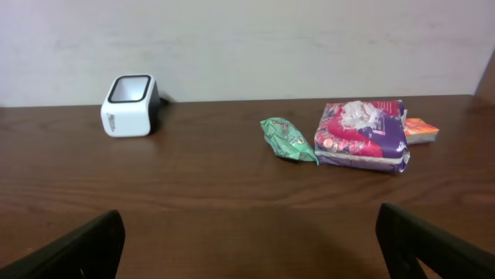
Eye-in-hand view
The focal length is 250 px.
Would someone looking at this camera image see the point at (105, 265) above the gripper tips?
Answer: No
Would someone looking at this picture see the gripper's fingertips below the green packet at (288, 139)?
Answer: Yes
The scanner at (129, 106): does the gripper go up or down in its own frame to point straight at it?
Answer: Down
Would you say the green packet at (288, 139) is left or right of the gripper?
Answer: Right
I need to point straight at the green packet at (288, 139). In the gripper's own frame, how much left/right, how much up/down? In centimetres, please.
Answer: Right 6.5 cm, then down 9.4 cm
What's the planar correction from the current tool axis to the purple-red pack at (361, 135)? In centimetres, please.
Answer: Right 16.5 cm, then down 7.4 cm
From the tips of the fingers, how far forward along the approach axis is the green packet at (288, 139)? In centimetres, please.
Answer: 28.6 cm
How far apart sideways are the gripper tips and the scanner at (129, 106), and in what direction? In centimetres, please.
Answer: Left 21.0 cm
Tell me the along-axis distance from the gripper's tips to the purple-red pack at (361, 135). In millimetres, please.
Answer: 258 mm
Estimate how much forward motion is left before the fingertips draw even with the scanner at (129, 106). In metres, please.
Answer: 0.359 m
